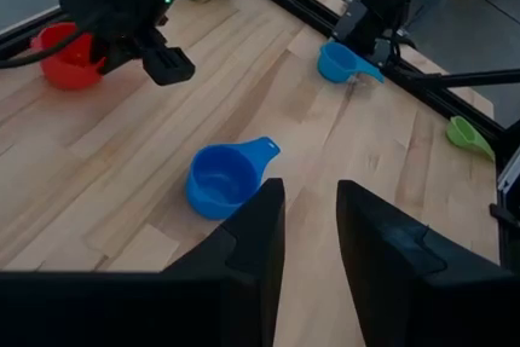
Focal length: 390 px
Along the gripper's pointing direction, the handle at (260, 149) lies ahead of the fingertips by 356 mm.
Along the gripper's pointing direction, the blue cup at (227, 165) lies ahead of the fingertips by 333 mm.
With the gripper as reference, the blue cup at (227, 165) sits to the left.
